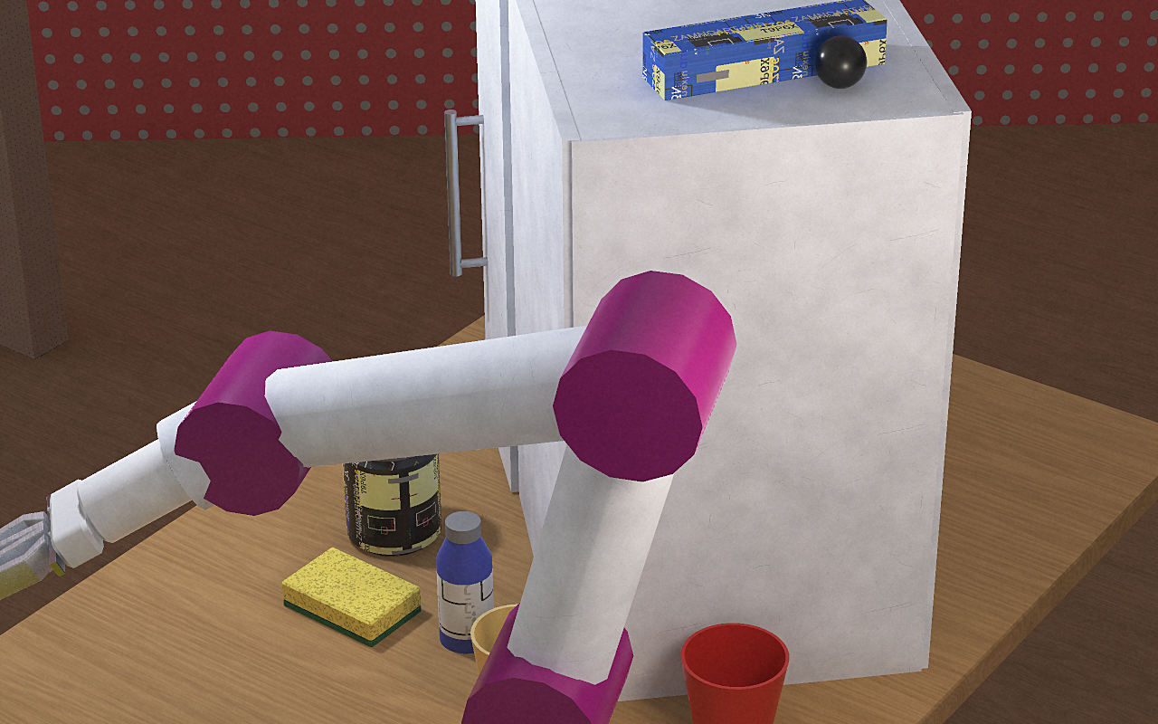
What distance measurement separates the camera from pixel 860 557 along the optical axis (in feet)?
7.01

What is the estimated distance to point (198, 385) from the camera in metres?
4.33

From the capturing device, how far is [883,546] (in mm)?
2135

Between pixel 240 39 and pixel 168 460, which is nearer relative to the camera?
pixel 168 460

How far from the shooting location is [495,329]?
2.44m

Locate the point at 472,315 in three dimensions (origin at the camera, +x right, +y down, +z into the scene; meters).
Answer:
(-0.184, -0.081, 4.521)

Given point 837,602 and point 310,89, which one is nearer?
point 837,602

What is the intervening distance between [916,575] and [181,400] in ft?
7.64

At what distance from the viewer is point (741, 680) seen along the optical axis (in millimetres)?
2150

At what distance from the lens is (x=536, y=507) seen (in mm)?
2293

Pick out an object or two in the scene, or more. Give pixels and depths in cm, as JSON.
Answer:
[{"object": "bottle", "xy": [462, 580], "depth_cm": 219.4}, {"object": "sponge", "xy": [352, 596], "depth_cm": 226.0}]

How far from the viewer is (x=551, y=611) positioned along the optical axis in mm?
1805

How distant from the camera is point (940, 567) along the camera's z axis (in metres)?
2.34

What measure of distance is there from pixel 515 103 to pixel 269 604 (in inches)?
19.42

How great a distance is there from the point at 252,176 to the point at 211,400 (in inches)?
122.00

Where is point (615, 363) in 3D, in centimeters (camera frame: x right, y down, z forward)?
(2.3, 0.1, 166.8)

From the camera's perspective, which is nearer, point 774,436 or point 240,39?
point 774,436

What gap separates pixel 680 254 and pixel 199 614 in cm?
60.0
